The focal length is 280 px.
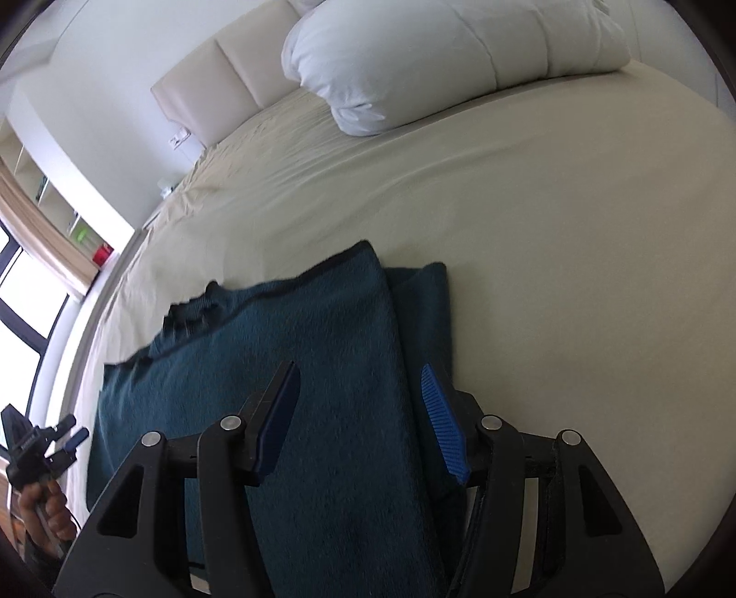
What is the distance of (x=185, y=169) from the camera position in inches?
56.56

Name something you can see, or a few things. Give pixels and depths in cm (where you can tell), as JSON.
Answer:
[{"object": "window", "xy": [22, 299]}, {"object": "duvet", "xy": [437, 55], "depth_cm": 22.6}]

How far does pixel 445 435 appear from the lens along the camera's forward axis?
82 mm

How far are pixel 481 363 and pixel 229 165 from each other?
730 millimetres

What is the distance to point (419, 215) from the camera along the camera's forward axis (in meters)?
0.204

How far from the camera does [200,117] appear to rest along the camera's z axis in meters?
1.169

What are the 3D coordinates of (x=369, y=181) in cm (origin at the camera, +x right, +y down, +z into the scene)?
(0.6, -10.9, 25.9)

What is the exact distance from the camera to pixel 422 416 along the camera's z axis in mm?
123

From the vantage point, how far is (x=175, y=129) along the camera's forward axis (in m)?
1.245

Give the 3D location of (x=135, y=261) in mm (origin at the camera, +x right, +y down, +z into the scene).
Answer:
(-578, -87, 550)

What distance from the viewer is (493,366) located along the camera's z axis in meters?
0.125

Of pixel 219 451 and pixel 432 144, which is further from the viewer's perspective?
pixel 432 144

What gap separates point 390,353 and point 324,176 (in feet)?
0.796

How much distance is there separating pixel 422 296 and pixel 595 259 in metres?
0.112

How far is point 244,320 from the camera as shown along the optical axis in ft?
0.646

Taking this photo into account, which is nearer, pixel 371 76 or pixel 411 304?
pixel 411 304

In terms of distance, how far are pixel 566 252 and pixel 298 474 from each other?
0.201 metres
